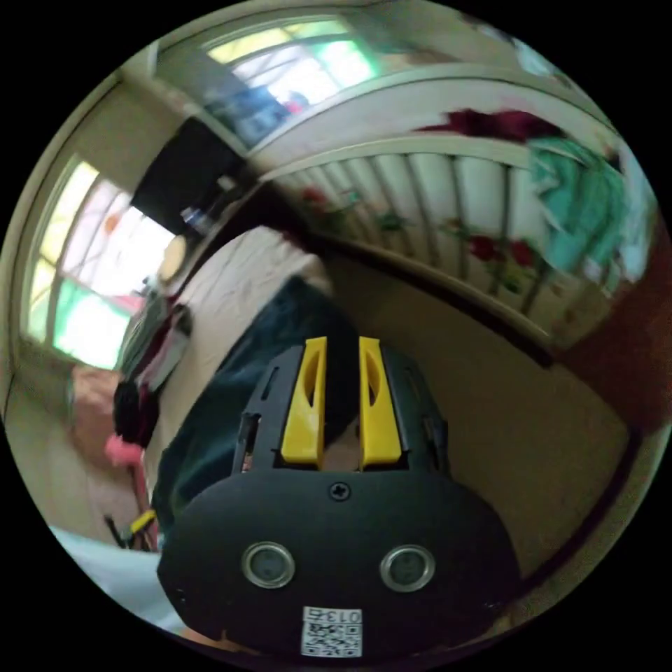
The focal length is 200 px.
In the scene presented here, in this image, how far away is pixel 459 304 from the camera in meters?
0.951

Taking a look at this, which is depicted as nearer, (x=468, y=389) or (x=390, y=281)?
(x=468, y=389)

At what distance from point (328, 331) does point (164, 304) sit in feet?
2.499

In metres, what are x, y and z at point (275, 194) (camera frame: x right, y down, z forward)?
(-0.409, -0.961, 1.033)

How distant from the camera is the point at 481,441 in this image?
0.732 meters

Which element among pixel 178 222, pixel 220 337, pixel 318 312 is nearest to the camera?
pixel 318 312

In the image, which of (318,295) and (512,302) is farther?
(512,302)

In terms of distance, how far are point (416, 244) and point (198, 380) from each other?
0.922m

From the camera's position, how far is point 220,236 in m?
0.977

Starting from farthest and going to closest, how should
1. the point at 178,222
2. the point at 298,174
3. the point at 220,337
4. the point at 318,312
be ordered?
the point at 178,222 > the point at 298,174 > the point at 220,337 > the point at 318,312

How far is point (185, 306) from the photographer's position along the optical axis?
2.292 feet

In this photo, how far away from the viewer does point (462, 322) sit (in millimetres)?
964

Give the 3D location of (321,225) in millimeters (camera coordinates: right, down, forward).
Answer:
(-109, -775, 1173)

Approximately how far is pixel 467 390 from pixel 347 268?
1.198 meters

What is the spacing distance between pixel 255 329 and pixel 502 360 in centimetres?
111.1

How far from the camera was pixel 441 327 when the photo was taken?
3.331ft

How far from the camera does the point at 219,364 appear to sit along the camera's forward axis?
43.3 centimetres

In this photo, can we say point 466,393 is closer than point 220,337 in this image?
No

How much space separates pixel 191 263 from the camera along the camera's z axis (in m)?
1.038

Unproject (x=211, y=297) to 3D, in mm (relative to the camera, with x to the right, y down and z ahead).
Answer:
(-467, -161, 628)

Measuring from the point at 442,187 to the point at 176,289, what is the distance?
1490 mm

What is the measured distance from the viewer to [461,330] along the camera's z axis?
0.955 m

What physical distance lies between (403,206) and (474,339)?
0.763 meters
